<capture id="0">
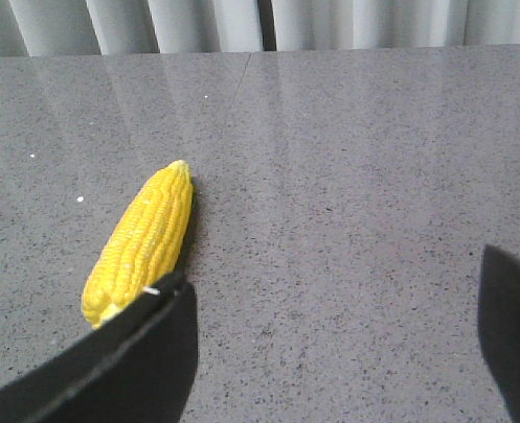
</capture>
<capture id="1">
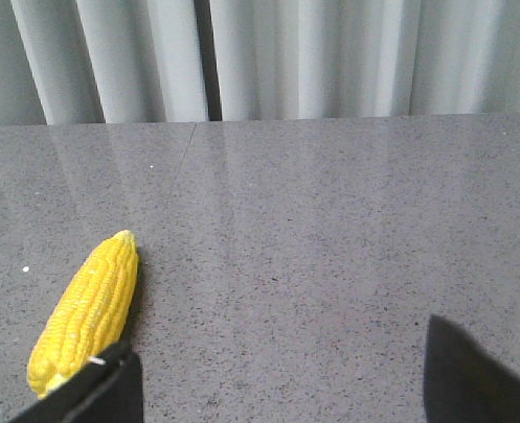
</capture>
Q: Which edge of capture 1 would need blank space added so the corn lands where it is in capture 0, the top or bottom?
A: bottom
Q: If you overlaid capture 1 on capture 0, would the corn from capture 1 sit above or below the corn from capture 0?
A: below
